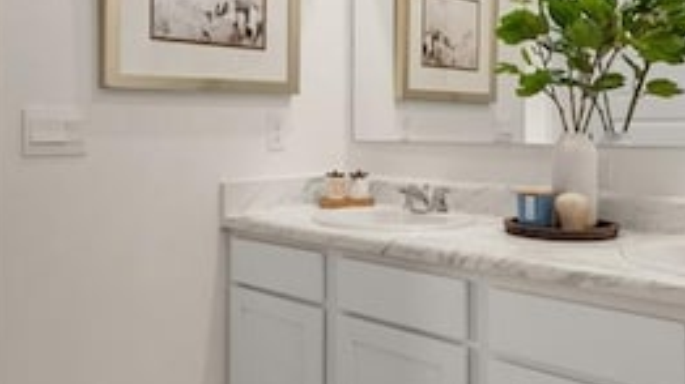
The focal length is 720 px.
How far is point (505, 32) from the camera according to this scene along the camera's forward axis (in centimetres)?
186

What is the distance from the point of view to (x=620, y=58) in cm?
184

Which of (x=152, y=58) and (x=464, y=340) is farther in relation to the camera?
(x=152, y=58)

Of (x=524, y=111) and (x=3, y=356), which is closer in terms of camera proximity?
(x=3, y=356)

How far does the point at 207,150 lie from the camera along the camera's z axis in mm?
2135

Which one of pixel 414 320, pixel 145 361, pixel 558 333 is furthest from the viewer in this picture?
pixel 145 361

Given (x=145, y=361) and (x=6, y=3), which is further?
(x=145, y=361)

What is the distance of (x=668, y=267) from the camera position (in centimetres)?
137

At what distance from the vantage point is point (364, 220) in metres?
2.15

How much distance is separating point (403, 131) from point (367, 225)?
0.47 m

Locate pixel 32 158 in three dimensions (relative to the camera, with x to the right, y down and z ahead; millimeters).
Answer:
(-769, -88, 1761)

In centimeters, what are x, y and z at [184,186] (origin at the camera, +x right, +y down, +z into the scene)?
(-46, -2, 209)

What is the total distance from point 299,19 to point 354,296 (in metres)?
0.96

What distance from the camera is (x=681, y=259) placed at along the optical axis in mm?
1569

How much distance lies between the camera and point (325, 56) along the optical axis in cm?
245

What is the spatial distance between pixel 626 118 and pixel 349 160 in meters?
0.98

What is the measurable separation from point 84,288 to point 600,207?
4.47ft

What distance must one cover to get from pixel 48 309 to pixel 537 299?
46.8 inches

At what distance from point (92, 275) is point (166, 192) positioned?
0.99 ft

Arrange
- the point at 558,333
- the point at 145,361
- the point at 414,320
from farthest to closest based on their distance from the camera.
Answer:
the point at 145,361 → the point at 414,320 → the point at 558,333

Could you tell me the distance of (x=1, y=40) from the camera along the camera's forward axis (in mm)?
1675

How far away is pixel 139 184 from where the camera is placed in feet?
6.51

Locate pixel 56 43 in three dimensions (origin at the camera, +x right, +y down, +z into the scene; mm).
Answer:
(-729, -382, 1780)
